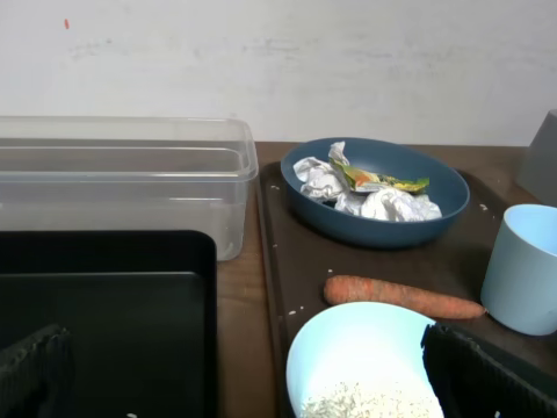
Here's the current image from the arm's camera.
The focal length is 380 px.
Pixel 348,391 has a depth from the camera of 0.25 metres.
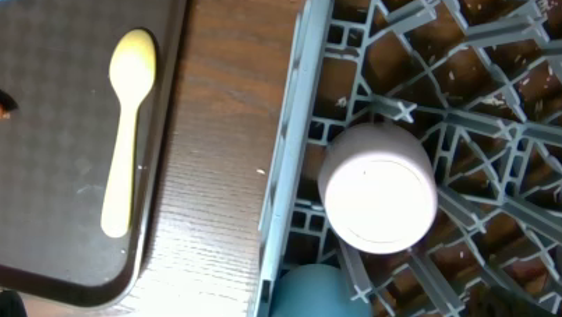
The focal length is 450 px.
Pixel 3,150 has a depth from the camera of 0.34 metres.
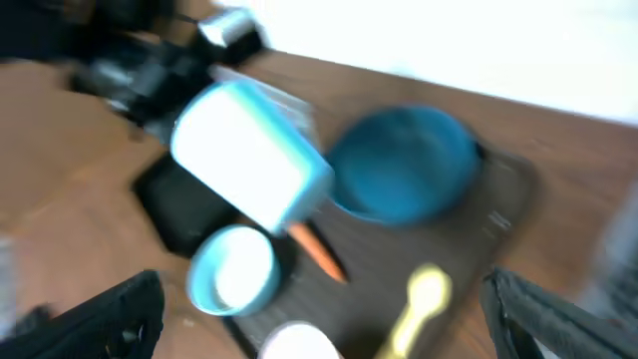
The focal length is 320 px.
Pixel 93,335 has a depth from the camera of 0.07 metres.
